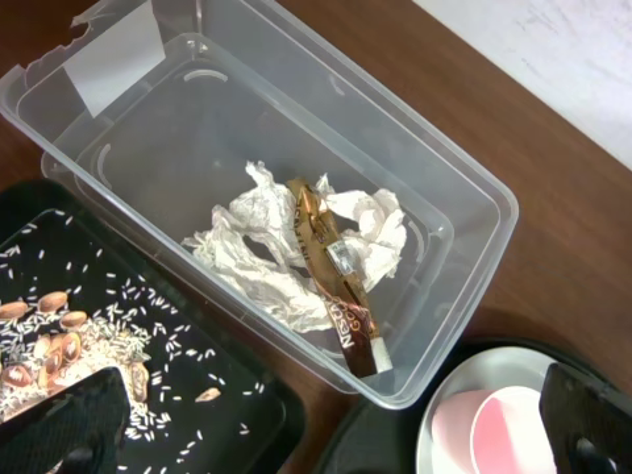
Prompt: The black tray at (250, 423) is the target. How far do I shift sideways and vertically to align? Roughly is fine.
Response: 67 mm left, 199 mm down

Prompt: how far ahead of the gripper tips is the black tray at (250, 423) along its axis
Roughly is fine.
Response: 160 mm

Prompt: Left of the end effector or right of it, where's the pale plate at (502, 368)?
Response: right

